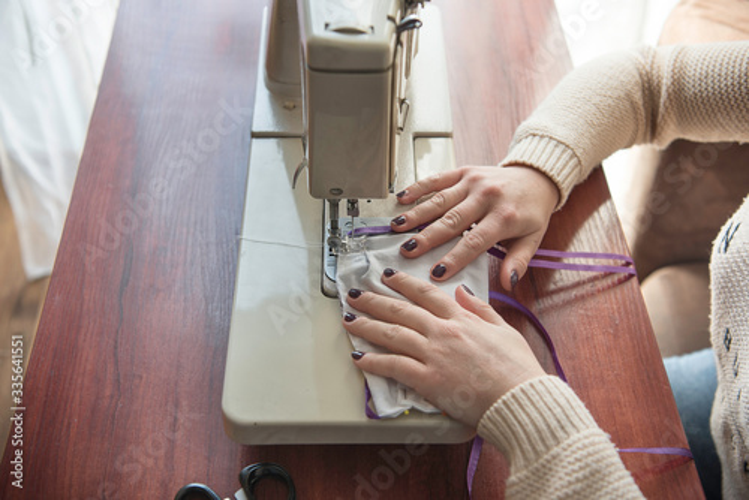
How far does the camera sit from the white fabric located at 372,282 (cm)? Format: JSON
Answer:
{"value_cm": 80}
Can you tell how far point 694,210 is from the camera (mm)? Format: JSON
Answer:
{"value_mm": 1190}
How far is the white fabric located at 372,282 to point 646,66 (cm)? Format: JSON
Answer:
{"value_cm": 36}
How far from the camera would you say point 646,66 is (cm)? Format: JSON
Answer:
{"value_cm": 96}
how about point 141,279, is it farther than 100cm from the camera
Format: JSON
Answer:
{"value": false}
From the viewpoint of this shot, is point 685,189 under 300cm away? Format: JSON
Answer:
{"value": true}
